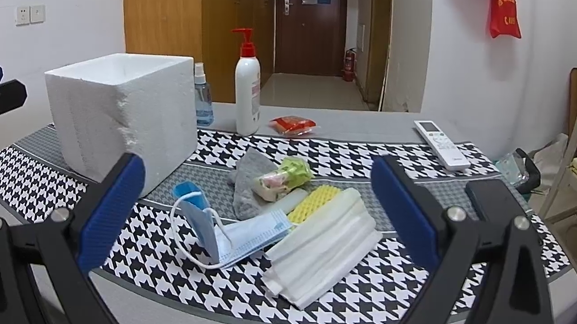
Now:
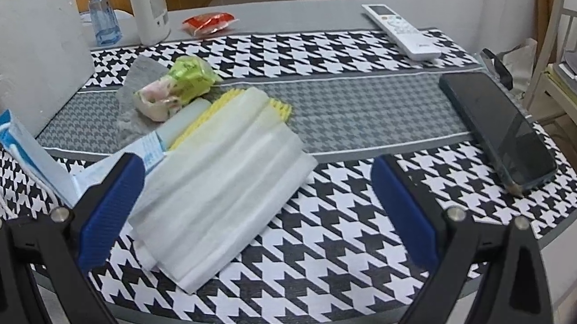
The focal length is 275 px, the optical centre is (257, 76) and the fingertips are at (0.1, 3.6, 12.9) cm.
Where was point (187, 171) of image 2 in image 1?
[310, 236]
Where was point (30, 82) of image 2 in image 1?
[155, 149]
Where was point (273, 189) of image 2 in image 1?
[356, 250]
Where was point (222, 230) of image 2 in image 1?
[325, 271]
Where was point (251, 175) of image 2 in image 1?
[345, 240]
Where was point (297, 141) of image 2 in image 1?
[372, 222]
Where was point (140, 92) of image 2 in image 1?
[262, 180]
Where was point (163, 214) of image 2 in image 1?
[292, 260]
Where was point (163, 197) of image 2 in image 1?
[294, 250]
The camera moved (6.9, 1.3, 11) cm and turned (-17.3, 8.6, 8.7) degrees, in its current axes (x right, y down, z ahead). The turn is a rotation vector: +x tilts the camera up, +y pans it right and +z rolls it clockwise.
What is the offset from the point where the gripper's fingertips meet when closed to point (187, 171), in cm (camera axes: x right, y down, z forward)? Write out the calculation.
Match in image 1: (310, 236)
Lens distortion: too large to triangulate
Depth: about 14.3 cm
Right of the camera: about -3.9 cm
Down from the camera: about 5.2 cm
From the fingertips = (right, down, depth) - fingertips = (-3.9, 5.2, 14.3) - (0.1, 3.6, 12.9) = (-4.0, 1.6, 1.4) cm
Between the fingers? no
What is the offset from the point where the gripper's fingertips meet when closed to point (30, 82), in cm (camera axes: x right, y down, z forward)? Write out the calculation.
Match in image 1: (155, 149)
Lens distortion: too large to triangulate
Depth: about 22.4 cm
Right of the camera: about -24.8 cm
Down from the camera: about 0.6 cm
From the fingertips = (right, down, depth) - fingertips = (-24.8, 0.6, 22.4) - (0.1, 3.6, 12.9) = (-24.9, -3.0, 9.5) cm
Between the fingers? no
